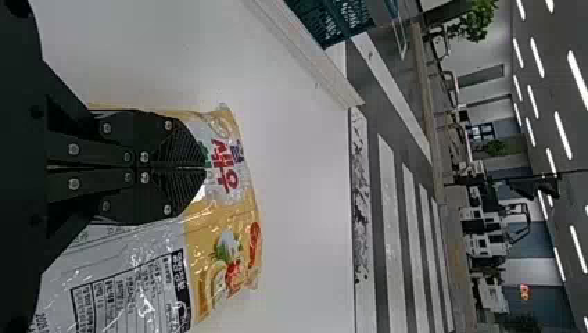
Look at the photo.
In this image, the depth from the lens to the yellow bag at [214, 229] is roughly 23 centimeters.
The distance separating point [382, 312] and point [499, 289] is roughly 695 centimeters.
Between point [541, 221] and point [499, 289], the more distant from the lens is point [541, 221].
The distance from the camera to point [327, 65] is 56 centimeters.
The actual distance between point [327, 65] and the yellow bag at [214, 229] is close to 42 centimeters.
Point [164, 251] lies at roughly 19 centimeters from the camera.
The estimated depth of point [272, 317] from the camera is 35 centimeters.
